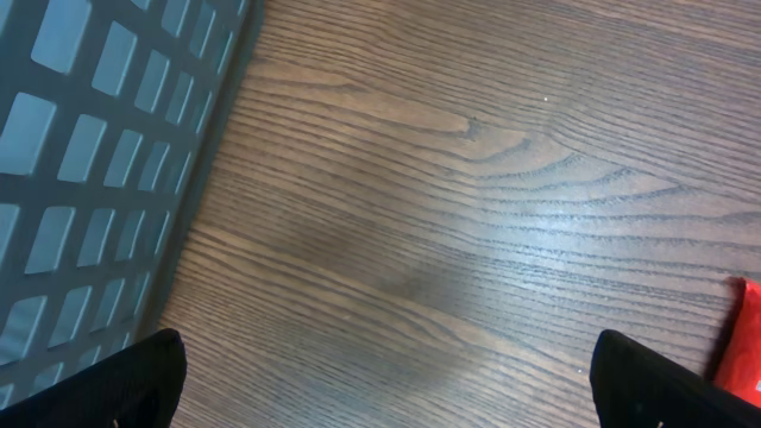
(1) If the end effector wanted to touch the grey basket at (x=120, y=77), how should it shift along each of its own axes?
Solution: Left: 100mm; up: 55mm; forward: 84mm
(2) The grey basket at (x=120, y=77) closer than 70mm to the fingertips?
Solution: No
